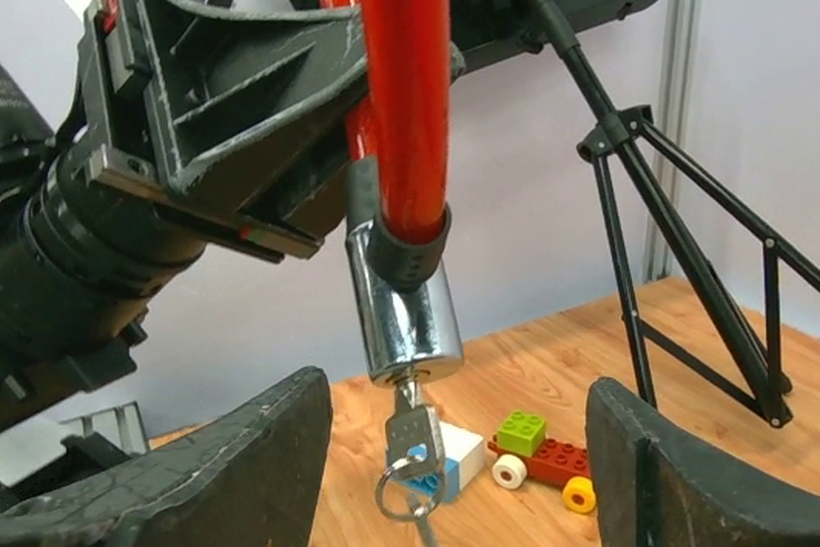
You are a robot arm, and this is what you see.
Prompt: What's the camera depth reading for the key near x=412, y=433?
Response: 15.7 cm

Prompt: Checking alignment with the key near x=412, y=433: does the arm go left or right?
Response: left

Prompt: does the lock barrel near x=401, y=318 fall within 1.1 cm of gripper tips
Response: no

